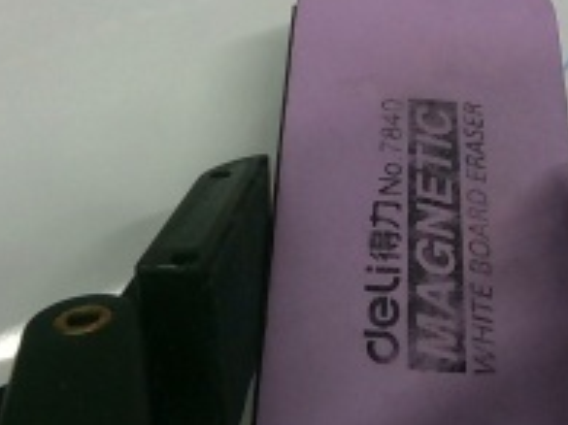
Could you check which is nearer to the camera, the surface at <18, 275> or the surface at <173, 33>? Tell me briefly.
Answer:
The surface at <18, 275>, by the look of it.
Point to the purple eraser. (Use null if it's out of view.)
Answer:
<435, 257>
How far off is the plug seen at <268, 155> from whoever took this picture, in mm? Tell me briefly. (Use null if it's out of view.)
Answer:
null
Checking: how far is the surface at <313, 1> from my camera right now, in mm? Tell me briefly.
Answer:
The depth is 104 millimetres.
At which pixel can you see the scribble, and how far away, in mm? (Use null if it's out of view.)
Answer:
null
